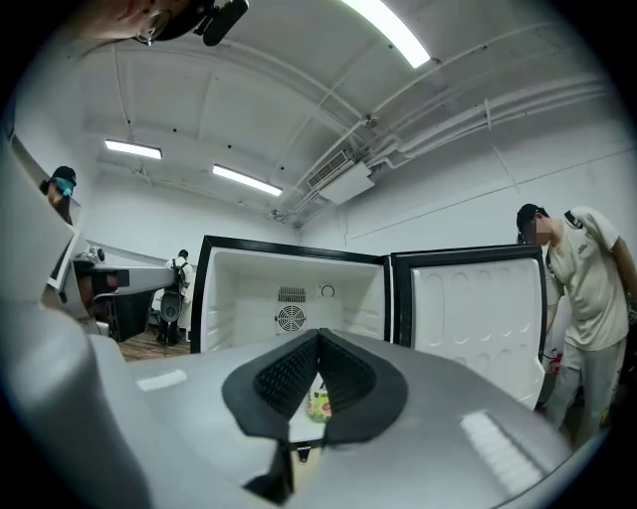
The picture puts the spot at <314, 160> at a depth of 2.60 meters.
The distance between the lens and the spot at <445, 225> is 1.54 meters.
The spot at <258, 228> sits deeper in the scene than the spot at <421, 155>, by 1.98 meters.
